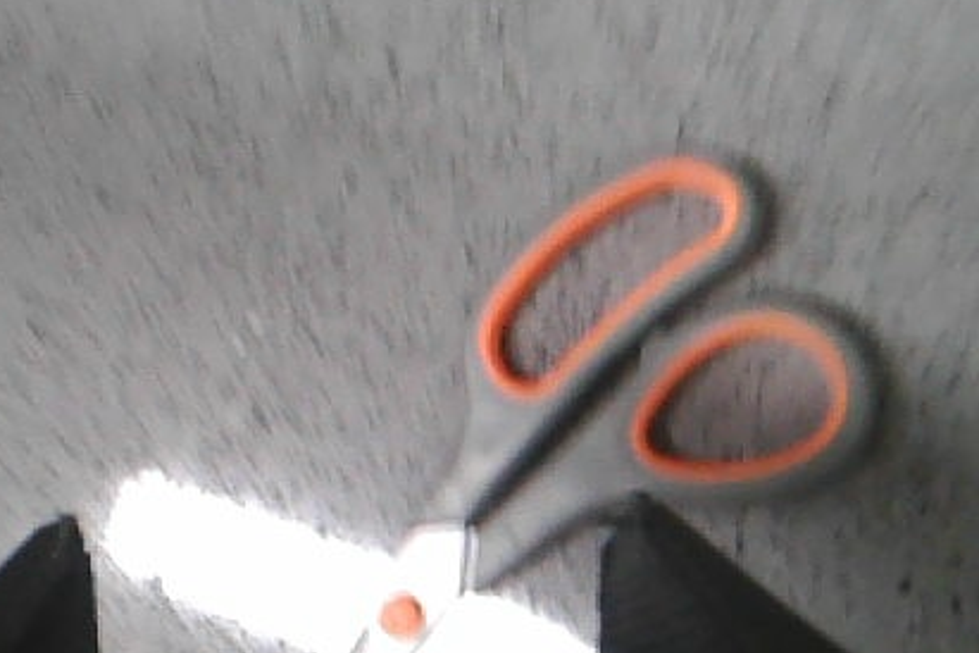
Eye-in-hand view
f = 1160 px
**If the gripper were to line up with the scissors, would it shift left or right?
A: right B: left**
A

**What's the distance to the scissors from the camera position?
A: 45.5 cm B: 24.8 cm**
B

